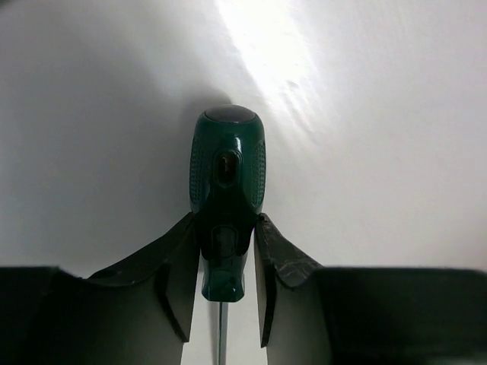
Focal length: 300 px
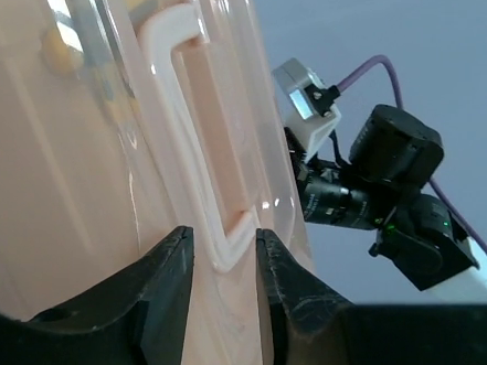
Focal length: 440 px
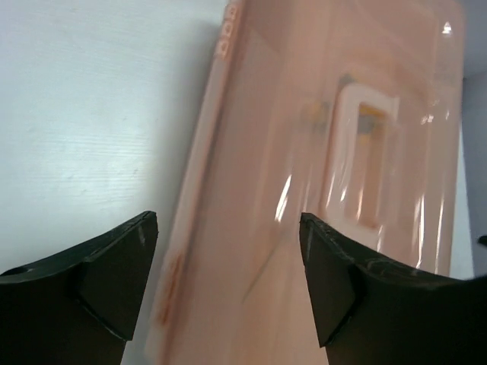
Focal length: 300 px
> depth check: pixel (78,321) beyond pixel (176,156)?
No.
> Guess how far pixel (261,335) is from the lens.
It's roughly 18.2 cm from the lens.
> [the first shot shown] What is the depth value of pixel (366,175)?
Approximately 15.9 cm.
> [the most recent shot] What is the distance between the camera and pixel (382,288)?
Approximately 6.2 cm.
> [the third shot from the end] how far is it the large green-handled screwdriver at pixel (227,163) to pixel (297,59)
About 5.5 cm apart.
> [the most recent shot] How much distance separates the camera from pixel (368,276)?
Its depth is about 7.0 cm.
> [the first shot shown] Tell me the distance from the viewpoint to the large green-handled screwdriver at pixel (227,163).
It's 10.6 cm away.
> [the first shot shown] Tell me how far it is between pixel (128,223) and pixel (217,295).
Close to 5.3 cm.
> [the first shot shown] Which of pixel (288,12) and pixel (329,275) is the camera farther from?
Pixel (288,12) sits farther back.
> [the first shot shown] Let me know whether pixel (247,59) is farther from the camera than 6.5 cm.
Yes.
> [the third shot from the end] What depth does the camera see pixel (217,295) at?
I'd estimate 13.3 cm.
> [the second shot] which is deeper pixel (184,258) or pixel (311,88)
pixel (311,88)
